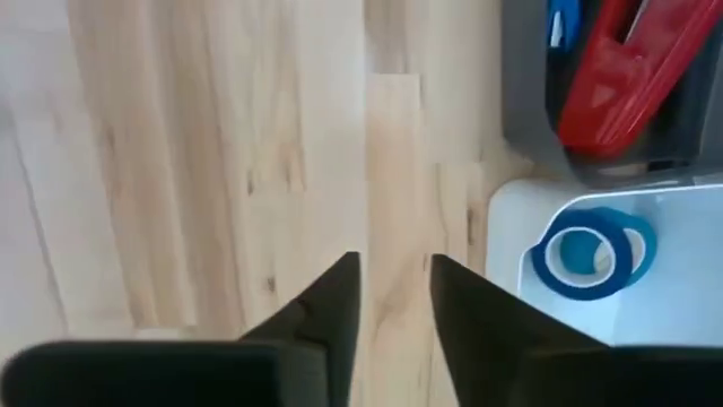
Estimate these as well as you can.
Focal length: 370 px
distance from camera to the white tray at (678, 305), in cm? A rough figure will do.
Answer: 27 centimeters from the camera.
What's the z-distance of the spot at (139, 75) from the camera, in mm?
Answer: Its depth is about 226 millimeters.
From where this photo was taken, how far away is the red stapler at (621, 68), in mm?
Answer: Close to 212 millimeters.
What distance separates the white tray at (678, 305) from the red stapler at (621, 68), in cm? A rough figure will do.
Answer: roughly 18 centimeters
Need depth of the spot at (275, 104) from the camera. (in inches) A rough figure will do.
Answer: It's 10 inches away.
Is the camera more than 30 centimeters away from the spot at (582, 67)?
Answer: No
